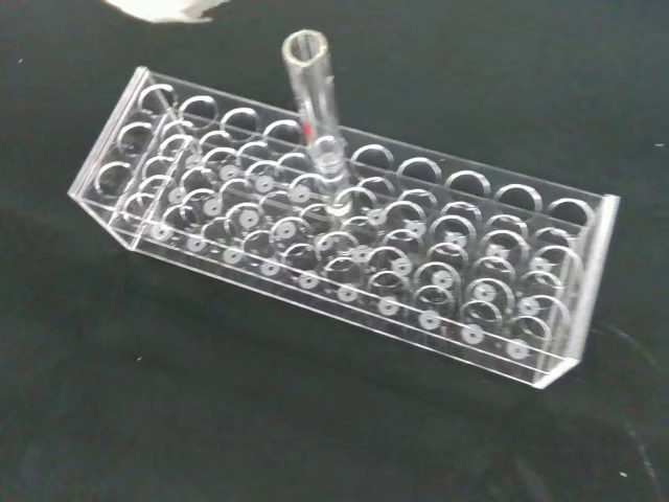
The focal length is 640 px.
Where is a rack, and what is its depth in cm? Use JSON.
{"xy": [346, 252], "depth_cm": 36.7}
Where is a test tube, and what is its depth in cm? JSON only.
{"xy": [313, 115], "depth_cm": 27.0}
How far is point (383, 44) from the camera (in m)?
0.42
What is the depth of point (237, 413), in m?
0.34
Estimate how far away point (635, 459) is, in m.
0.32
